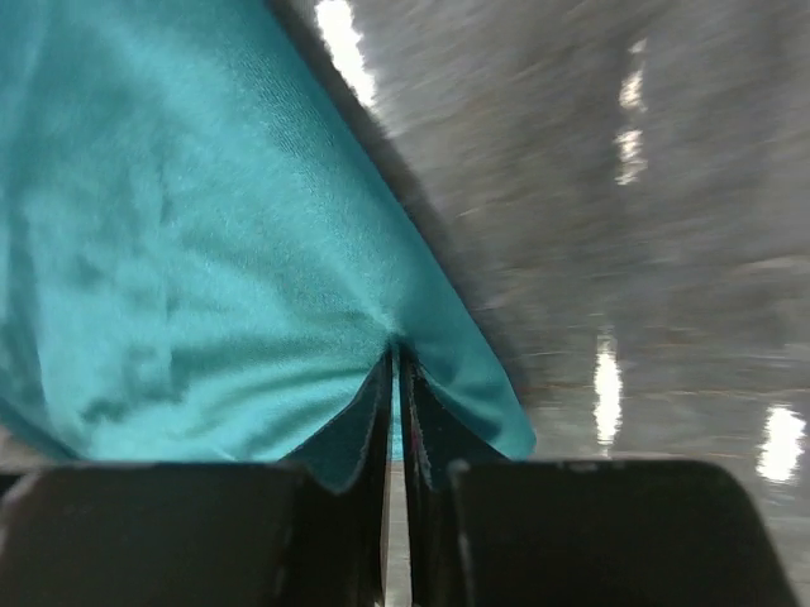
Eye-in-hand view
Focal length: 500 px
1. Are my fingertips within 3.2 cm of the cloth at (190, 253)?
no
